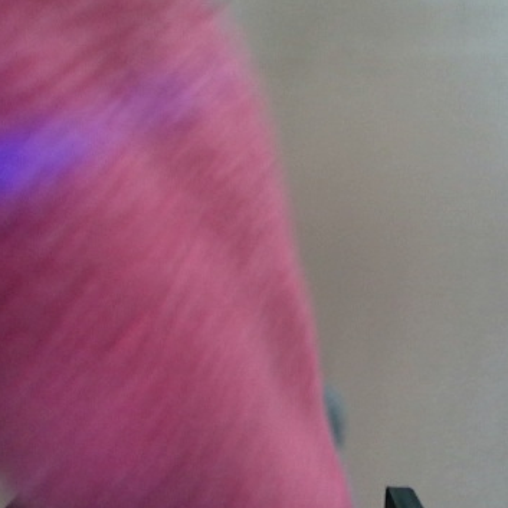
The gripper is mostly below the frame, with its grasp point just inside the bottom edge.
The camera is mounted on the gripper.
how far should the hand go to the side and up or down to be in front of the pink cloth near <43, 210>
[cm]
2.8 cm to the left; 8.2 cm up
